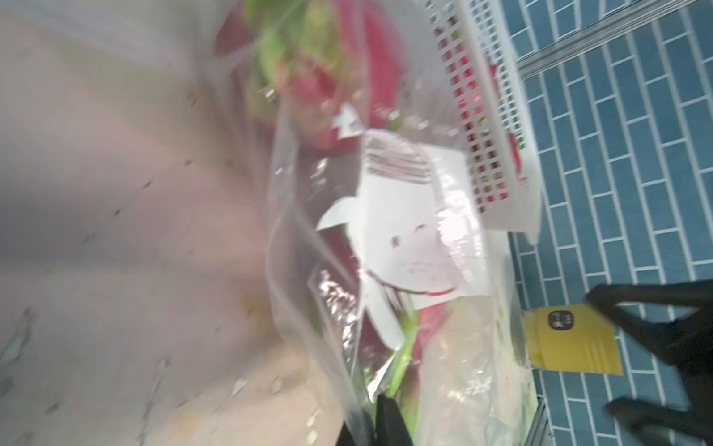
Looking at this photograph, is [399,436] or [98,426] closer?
[399,436]

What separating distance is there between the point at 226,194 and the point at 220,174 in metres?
0.010

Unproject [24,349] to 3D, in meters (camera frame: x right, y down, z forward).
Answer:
(-0.108, 0.038, 0.103)

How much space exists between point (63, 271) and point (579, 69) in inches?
34.54

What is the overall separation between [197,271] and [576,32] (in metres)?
0.841

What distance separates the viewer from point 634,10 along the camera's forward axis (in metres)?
0.580

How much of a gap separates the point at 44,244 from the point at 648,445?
0.307 m

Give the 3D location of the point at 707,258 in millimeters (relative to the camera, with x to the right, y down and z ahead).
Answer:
(628, 58, 499)

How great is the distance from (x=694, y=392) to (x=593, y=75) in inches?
27.65

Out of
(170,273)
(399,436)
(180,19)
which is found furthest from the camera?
(180,19)

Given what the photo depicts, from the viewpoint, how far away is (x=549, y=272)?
0.656 meters

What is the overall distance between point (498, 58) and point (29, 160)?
1.696 ft

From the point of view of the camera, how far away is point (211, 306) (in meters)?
0.150

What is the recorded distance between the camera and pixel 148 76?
0.149 m

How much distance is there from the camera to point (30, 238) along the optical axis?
10.9cm

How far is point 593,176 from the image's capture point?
2.033 ft

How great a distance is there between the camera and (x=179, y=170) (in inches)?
5.95

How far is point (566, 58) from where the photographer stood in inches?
26.26

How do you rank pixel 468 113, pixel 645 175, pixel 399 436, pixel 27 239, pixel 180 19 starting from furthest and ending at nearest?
1. pixel 645 175
2. pixel 468 113
3. pixel 180 19
4. pixel 27 239
5. pixel 399 436

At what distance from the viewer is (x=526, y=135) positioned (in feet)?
1.531

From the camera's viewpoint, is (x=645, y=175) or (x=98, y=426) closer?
(x=98, y=426)

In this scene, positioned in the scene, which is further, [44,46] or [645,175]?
[645,175]

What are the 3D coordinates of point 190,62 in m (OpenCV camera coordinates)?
(-0.087, -0.079, 0.166)
